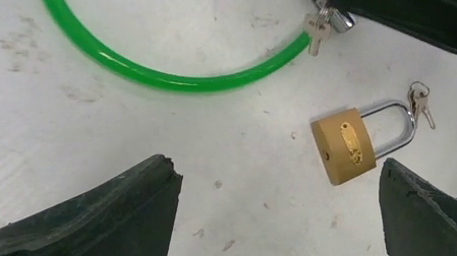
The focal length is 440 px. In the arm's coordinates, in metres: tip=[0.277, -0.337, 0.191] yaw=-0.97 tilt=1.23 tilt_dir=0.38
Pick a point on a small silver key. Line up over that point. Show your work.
Small silver key: pixel (419, 91)
Going straight down, the gripper lands at: (144, 201)
Offset right in the picture ~ 0.266 m
Offset up in the picture ~ 0.124 m
Picture right, in the arm's axes = (cos(yaw), sin(yaw)) = (cos(-0.97), sin(-0.97)) = (0.565, -0.825)
Picture up, in the arm's axes = (-sin(yaw), cos(yaw)) = (0.825, 0.565)
Move = offset right * picture right + offset up * picture up = 0.266 * (0.565, -0.825) + 0.124 * (0.825, 0.565) = (0.253, -0.149) m
Goal = tip + move = (0.277, -0.337) + (0.253, -0.149) = (0.530, -0.486) m
Distance to move = sqrt(0.253**2 + (-0.149)**2) = 0.294 m
Lined up already (within 0.02 m)? 0.294 >= 0.02, so no
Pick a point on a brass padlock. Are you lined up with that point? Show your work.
Brass padlock: pixel (341, 135)
Going straight down, the gripper lands at: (144, 201)
Offset right in the picture ~ 0.154 m
Offset up in the picture ~ 0.062 m
Picture right, in the arm's axes = (cos(yaw), sin(yaw)) = (cos(-0.97), sin(-0.97)) = (0.565, -0.825)
Picture up, in the arm's axes = (-sin(yaw), cos(yaw)) = (0.825, 0.565)
Move = offset right * picture right + offset up * picture up = 0.154 * (0.565, -0.825) + 0.062 * (0.825, 0.565) = (0.138, -0.092) m
Goal = tip + move = (0.277, -0.337) + (0.138, -0.092) = (0.415, -0.429) m
Distance to move = sqrt(0.138**2 + (-0.092)**2) = 0.166 m
Lined up (within 0.02 m)? 0.166 >= 0.02, so no
